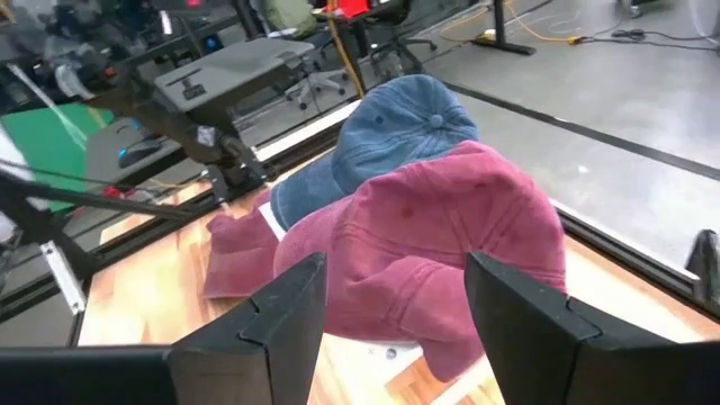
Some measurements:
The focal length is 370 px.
Q1. From this vantage point, how far off is the surface at (x=536, y=93)? Roughly is fine.
A1. Roughly 252 centimetres.

Q2. Give the range difference of the surface at (x=196, y=173) relative to the surface at (x=543, y=224). Roughly is fine.
A2. Roughly 71 centimetres.

Q3. In this image, is the surface at (x=534, y=359) over 3.6 centimetres away from the camera? Return a boolean.
A3. True

Q4. What's the distance to the surface at (x=102, y=252) from the camera position? Roughly is fine.
A4. Roughly 81 centimetres.

Q5. Length of the straight line joining the surface at (x=440, y=87) and the surface at (x=536, y=93)? Roughly is fine.
A5. Roughly 245 centimetres.

Q6. Distance of the surface at (x=440, y=87) from the lens? Roughly is fine.
A6. Roughly 42 centimetres.

Q7. From this vantage point, how far off is the surface at (x=16, y=341)? Roughly is fine.
A7. Roughly 68 centimetres.

